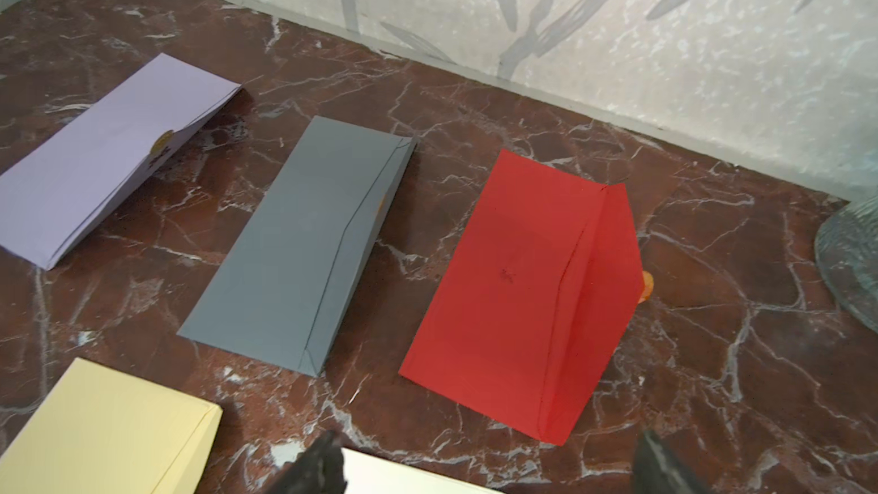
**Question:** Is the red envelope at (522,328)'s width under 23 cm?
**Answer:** yes

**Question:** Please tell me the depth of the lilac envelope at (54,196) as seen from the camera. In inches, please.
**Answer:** approximately 12.9 in

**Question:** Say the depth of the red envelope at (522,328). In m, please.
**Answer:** approximately 0.300 m

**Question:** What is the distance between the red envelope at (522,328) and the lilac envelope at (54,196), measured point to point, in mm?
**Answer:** approximately 412 mm

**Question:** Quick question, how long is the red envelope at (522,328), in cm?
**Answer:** approximately 21.8 cm

